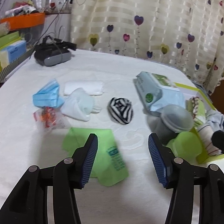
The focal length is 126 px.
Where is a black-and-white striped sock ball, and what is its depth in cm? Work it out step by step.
Position in the image: (120, 112)
Opposite edges: (116, 123), (124, 98)
Size in pixels = √((124 − 116)² + (123 − 98)²) = 26 px
Physical size ≈ 5.7 cm
Distance = focal length × physical size / size in pixels = 126 × 5.7 / 26 = 27.6 cm
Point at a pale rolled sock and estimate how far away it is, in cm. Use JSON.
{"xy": [209, 136], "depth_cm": 20.9}
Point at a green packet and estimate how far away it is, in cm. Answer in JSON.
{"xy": [102, 148], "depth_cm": 19.9}
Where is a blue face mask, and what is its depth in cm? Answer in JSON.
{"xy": [47, 96], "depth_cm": 20.1}
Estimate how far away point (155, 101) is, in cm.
27.9
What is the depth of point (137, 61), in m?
0.562
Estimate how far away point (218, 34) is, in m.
0.661
